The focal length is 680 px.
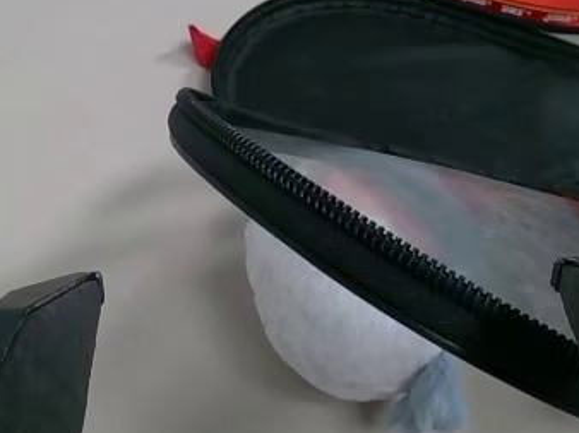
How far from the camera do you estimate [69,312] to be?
0.089 metres

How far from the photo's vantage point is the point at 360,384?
6.34 inches

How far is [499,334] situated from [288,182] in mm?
39

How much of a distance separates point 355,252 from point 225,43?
20.9 centimetres

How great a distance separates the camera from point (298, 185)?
0.107 m

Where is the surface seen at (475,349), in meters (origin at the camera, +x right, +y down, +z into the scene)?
(0.027, 0.020, 0.100)

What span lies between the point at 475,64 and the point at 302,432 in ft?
0.696

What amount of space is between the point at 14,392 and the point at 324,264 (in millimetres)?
50

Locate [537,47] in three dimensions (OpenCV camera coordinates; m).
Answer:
(0.122, -0.084, 0.334)

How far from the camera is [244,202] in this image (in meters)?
0.116

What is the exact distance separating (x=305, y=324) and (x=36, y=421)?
0.088 m

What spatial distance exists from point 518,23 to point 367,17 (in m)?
0.077

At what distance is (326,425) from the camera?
18.2cm

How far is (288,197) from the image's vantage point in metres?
0.107

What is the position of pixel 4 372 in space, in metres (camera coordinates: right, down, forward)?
(-0.029, 0.016, 0.067)

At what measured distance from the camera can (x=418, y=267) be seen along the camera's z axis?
0.325 ft

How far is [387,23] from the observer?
336 mm

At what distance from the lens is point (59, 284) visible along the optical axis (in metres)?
0.090
